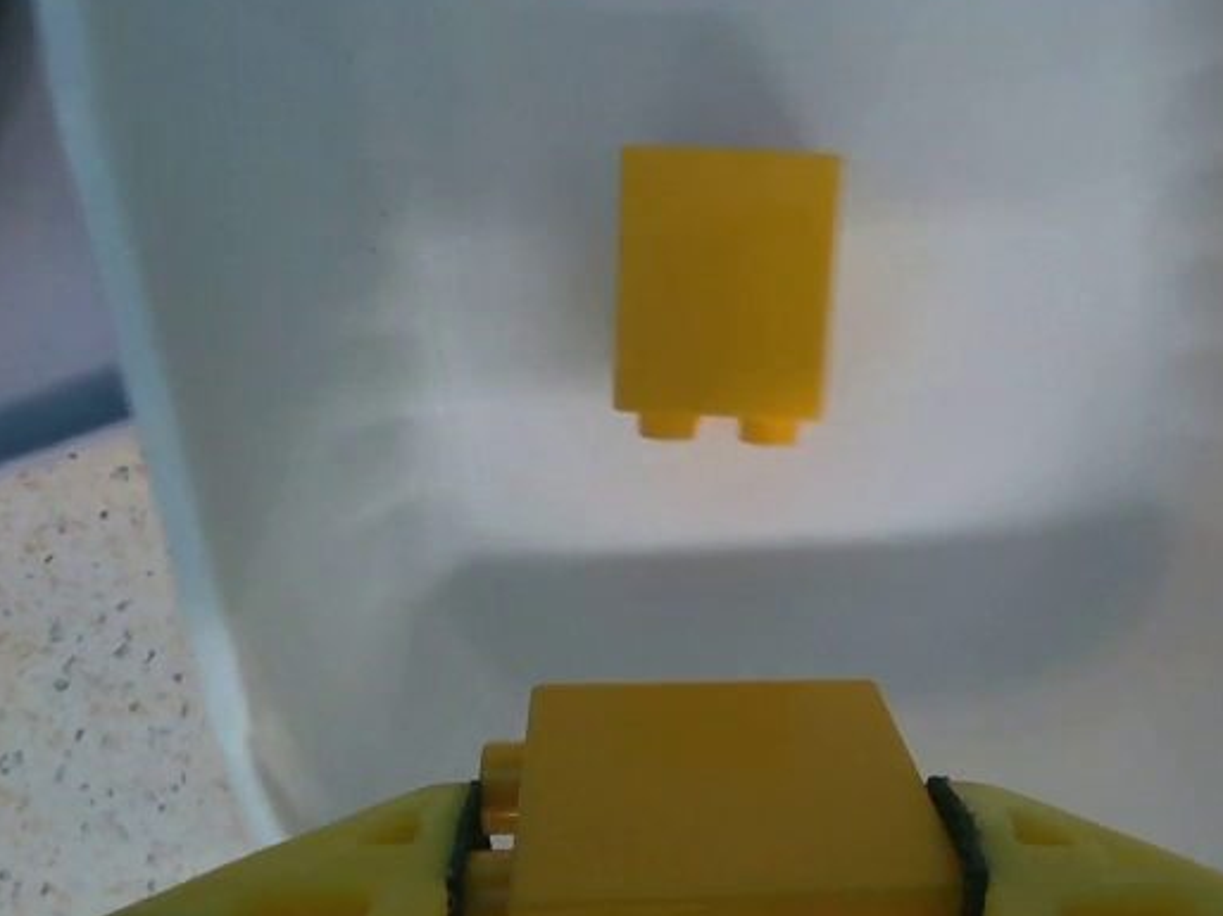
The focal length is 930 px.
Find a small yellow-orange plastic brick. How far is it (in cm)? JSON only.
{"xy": [712, 800], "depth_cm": 8.5}
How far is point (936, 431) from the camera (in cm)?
16.9
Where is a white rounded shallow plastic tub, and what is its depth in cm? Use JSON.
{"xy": [203, 408], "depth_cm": 11.6}
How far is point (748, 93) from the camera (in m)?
0.16
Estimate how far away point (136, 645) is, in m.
0.19
